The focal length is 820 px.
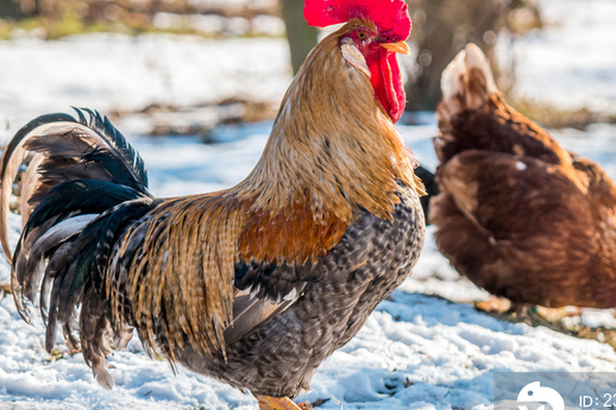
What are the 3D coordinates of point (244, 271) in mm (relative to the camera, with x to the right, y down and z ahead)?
(-277, 290, 3548)

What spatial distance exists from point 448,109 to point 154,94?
7203mm

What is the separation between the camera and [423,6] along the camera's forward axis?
11.2 meters

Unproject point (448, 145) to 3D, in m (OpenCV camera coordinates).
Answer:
(1.16, -0.49, 6.73)

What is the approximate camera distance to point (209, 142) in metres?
10.4

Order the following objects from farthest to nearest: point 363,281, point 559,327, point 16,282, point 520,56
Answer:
point 520,56 → point 559,327 → point 16,282 → point 363,281

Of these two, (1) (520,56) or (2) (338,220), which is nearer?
(2) (338,220)

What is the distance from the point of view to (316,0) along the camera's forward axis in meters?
3.76

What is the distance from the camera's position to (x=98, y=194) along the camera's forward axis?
409cm

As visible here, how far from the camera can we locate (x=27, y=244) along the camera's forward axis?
161 inches

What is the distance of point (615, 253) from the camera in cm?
606

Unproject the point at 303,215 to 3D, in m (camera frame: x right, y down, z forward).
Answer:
(-0.02, 0.05, 3.49)

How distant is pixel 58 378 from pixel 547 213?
3592 mm

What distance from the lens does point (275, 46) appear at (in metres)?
16.8

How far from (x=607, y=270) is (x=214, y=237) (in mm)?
3535

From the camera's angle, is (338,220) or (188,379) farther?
(188,379)

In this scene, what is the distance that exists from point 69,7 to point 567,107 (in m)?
10.6

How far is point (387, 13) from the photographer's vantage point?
3553 mm

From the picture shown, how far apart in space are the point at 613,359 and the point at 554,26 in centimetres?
1531

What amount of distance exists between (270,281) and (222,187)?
16.6ft

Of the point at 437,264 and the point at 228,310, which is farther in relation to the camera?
the point at 437,264

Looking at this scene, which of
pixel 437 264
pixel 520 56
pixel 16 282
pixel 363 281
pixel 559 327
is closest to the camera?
pixel 363 281

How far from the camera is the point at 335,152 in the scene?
3584 mm
